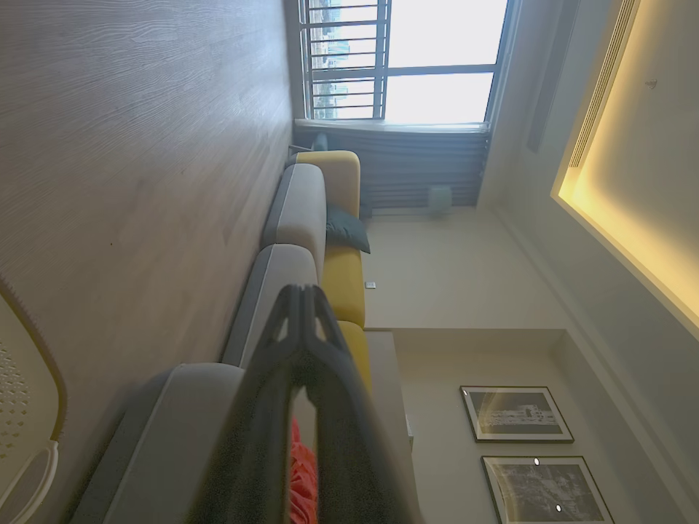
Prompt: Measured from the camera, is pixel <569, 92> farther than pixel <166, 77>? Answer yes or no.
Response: Yes.

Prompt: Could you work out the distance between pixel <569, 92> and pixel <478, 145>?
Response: 89 centimetres.

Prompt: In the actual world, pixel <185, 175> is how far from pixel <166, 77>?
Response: 29 centimetres.

